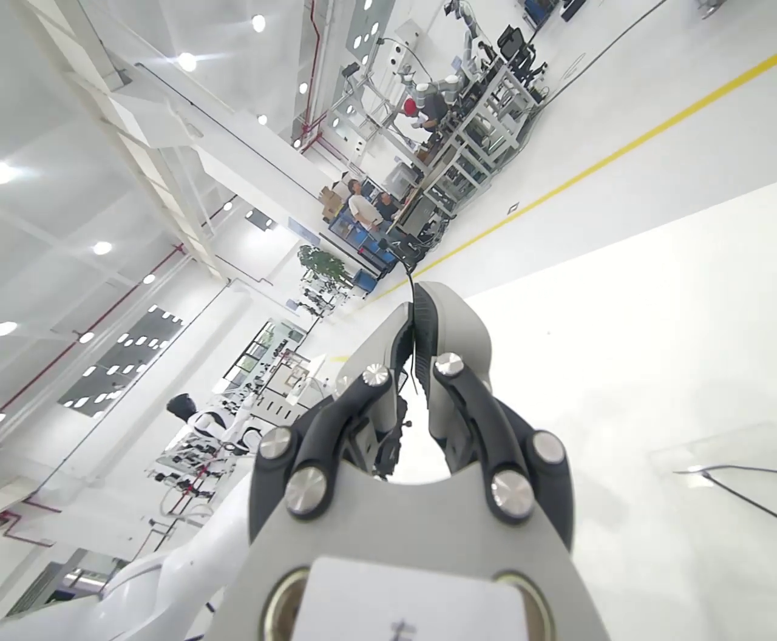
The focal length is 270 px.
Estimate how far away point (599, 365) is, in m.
0.382
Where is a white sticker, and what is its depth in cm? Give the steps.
Position in the image: (352, 600)
Edges: (303, 599), (521, 599)
Apparent size = 521 - 303 = 218 px
Real size ≈ 3.6 cm
Distance = focal length · real size / apparent size = 270 · 3.6 / 218 = 4.5 cm
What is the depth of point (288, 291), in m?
6.245
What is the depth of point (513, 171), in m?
3.358
